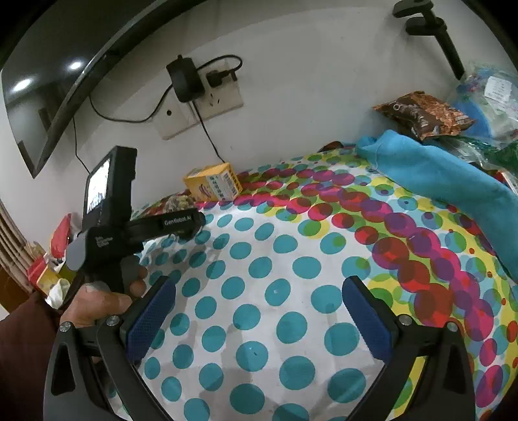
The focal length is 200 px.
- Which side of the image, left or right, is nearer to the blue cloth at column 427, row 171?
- right
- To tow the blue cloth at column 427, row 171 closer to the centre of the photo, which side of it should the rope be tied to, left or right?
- left
